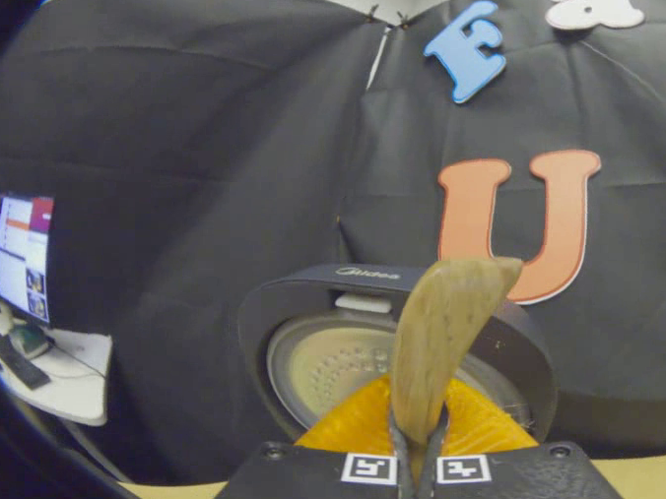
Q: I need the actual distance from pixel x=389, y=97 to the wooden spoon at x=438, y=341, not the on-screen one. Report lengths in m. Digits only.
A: 0.969
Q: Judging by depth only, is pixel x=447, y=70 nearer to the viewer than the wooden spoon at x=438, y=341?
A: No
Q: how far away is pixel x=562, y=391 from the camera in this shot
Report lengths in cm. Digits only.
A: 38.4
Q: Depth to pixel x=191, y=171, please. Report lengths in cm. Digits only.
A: 77.4
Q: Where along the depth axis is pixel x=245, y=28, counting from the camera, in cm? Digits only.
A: 75.7
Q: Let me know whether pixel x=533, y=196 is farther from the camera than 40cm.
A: Yes
